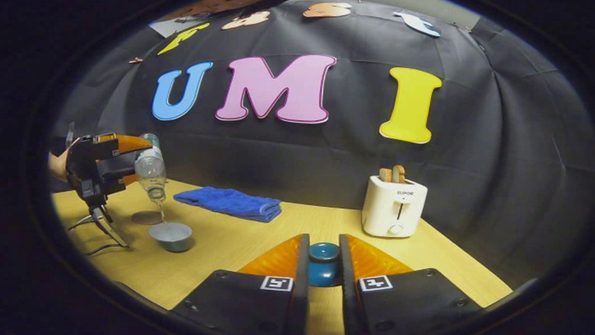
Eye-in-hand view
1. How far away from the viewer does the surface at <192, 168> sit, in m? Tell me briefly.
From the viewpoint of this photo, the surface at <192, 168> is 0.681 m away.
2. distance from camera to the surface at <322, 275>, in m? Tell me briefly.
The surface at <322, 275> sits 0.101 m from the camera.
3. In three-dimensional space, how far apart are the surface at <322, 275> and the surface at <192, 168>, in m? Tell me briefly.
The Euclidean distance from the surface at <322, 275> to the surface at <192, 168> measures 0.743 m.
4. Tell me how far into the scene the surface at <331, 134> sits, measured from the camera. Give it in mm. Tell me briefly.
The surface at <331, 134> lies at roughly 549 mm from the camera.
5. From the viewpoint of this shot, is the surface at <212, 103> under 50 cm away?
No.
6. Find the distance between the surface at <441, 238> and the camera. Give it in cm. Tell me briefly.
The surface at <441, 238> is at a depth of 32.9 cm.
